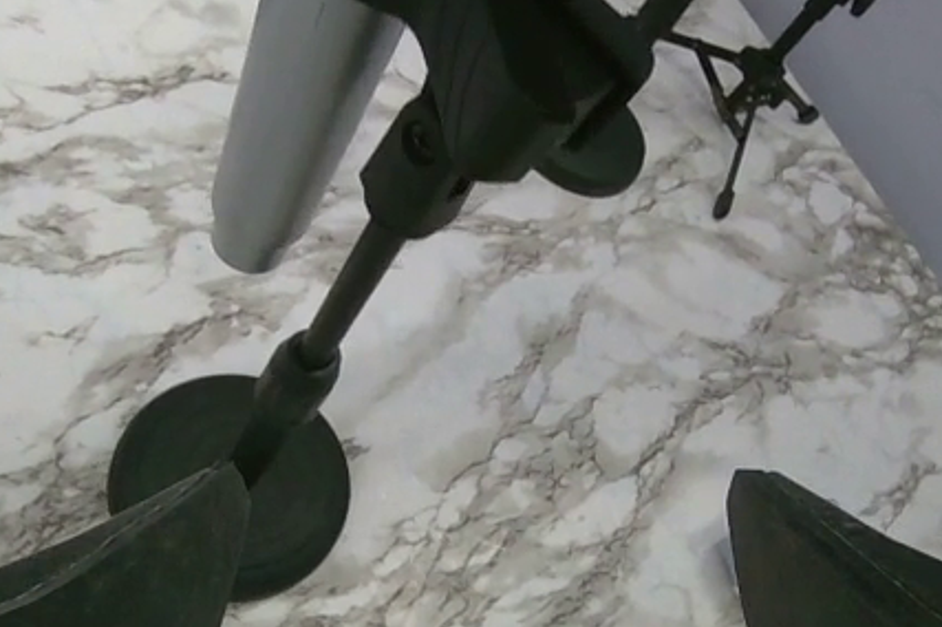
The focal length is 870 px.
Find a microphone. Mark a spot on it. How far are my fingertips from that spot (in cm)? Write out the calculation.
Where the fingertips would meet: pixel (491, 495), depth ≈ 14.9 cm
Microphone: pixel (318, 45), depth ≈ 19.0 cm
Ahead = object depth - fingertip depth = 19.0 - 14.9 = 4.1 cm
Right of the fingertips ≈ -4.0 cm
Down from the fingertips ≈ -9.4 cm
Distance = sqrt(ahead^2 + right^2 + down^2) = sqrt(4.1^2 + (-4.0)^2 + (-9.4)^2) = 11.0 cm
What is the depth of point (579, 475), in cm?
50.5
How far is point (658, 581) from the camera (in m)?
0.495
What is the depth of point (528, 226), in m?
0.576
